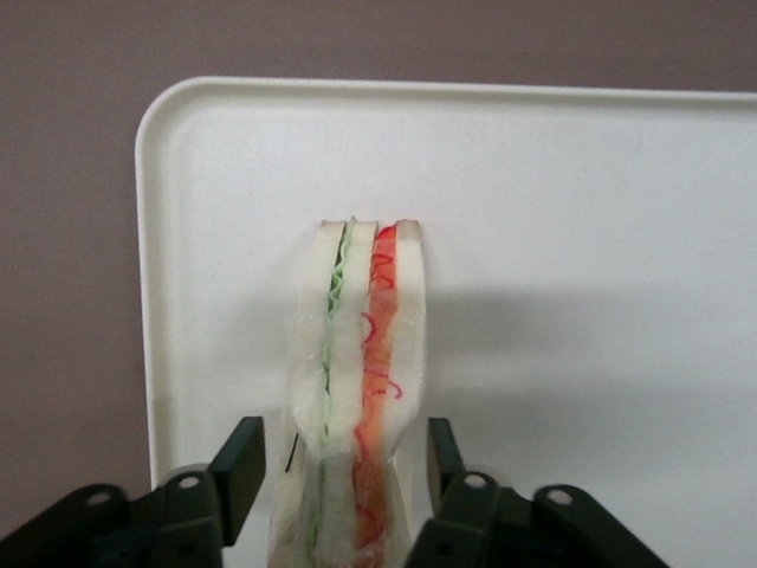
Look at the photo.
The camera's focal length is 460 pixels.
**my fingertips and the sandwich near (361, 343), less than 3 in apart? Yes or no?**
Yes.

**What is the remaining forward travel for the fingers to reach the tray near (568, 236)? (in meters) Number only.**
0.071

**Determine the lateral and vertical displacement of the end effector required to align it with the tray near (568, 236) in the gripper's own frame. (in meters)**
right: 0.103, then up: 0.068

